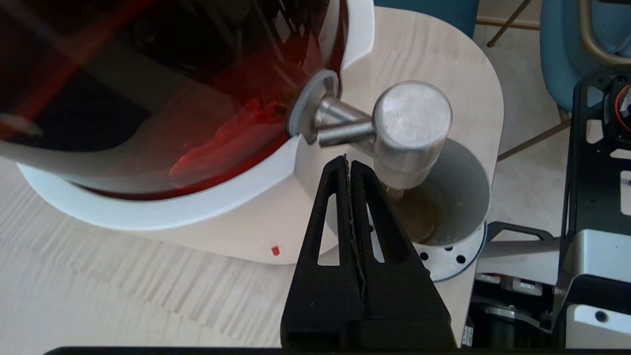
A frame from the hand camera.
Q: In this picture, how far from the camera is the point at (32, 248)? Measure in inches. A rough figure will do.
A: The point at (32, 248) sits about 17 in away.
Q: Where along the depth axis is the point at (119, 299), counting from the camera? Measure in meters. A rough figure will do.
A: The depth is 0.39 m.
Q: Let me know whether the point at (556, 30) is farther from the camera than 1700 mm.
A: Nope
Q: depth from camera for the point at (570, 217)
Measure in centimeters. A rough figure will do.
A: Roughly 38 cm from the viewpoint.
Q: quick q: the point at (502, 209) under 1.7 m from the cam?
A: Yep
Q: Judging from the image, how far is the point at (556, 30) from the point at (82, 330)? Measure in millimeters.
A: I'd say 1139 mm.
